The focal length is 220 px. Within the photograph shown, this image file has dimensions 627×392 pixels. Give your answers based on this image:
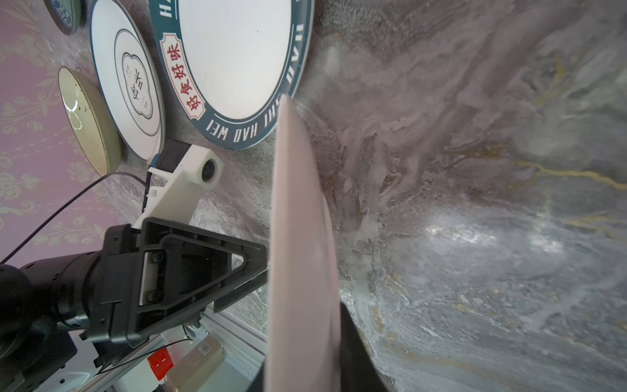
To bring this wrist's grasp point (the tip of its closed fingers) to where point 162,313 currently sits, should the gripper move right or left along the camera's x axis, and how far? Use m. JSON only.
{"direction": "left", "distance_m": 0.093}

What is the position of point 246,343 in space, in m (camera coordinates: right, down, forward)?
(-0.110, 0.229, 0.357)

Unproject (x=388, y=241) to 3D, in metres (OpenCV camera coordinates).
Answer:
(0.052, 0.032, 0.155)

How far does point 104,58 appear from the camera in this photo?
0.998ft

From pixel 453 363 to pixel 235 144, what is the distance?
0.744 ft

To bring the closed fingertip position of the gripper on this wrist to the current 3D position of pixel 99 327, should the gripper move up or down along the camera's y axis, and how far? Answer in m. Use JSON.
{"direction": "down", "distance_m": 0.023}

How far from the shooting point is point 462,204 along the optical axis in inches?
4.81

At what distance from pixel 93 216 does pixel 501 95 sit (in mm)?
880

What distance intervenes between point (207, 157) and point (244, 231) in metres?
0.096

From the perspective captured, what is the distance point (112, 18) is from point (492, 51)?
380mm

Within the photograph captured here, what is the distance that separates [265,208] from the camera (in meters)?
0.222

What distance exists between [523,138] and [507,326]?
101 millimetres

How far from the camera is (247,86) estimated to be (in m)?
0.178

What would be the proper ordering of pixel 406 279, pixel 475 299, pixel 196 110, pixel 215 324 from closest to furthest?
pixel 475 299, pixel 406 279, pixel 196 110, pixel 215 324

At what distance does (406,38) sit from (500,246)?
0.114m

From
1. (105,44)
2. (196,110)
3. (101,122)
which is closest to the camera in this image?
(196,110)

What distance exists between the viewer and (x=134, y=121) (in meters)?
0.326

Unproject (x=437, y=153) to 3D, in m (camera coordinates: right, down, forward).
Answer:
(0.068, -0.020, 0.122)

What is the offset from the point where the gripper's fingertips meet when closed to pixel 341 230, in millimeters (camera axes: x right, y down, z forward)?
(22, -22, 81)

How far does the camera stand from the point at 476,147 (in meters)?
0.111

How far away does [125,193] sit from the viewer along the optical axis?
48.8 cm

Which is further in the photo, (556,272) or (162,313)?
(162,313)

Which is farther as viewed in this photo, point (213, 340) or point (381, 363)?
point (213, 340)

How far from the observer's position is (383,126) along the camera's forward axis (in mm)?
133

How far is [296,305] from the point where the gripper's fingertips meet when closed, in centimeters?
3.2

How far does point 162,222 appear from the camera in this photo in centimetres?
14.3

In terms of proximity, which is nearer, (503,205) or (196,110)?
(503,205)
